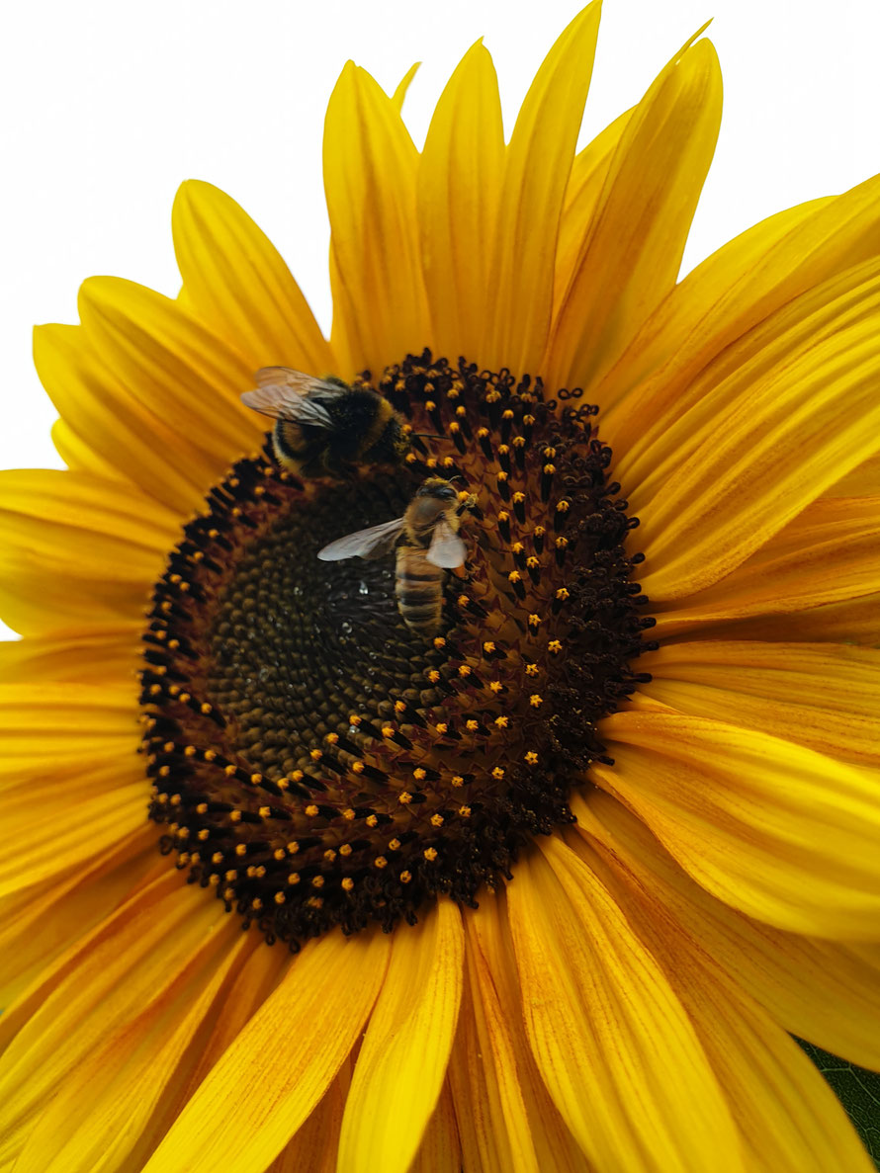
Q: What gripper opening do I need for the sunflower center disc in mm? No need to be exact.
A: 58 mm
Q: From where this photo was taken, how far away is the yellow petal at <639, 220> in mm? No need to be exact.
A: 140 mm
